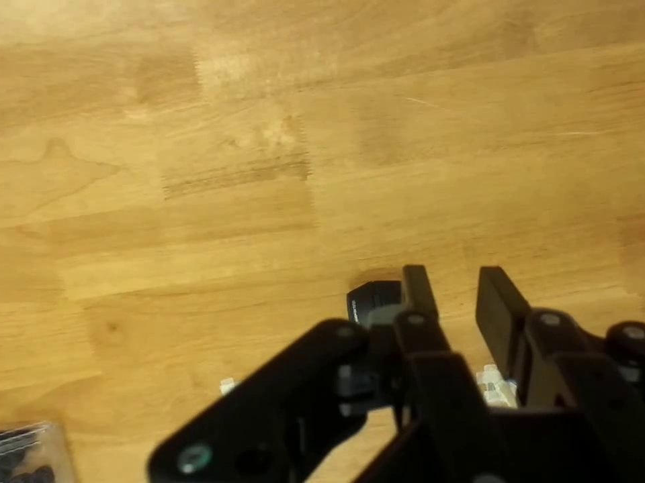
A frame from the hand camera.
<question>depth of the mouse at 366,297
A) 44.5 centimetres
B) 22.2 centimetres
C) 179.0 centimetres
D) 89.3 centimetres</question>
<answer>A</answer>
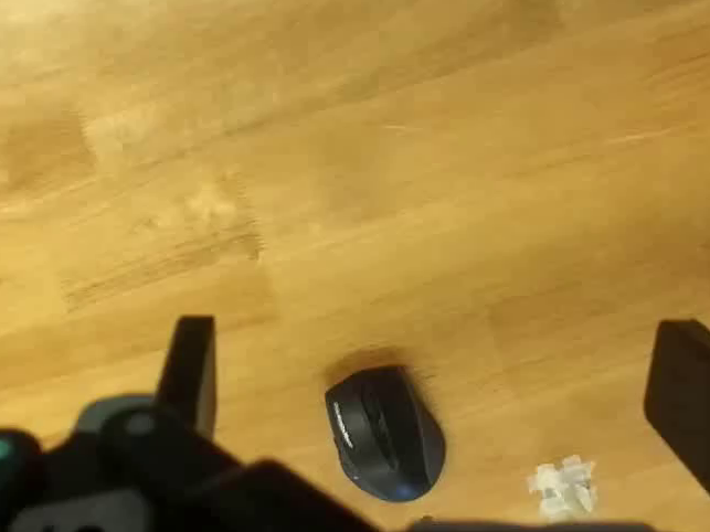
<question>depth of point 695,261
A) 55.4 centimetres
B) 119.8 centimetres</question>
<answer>A</answer>
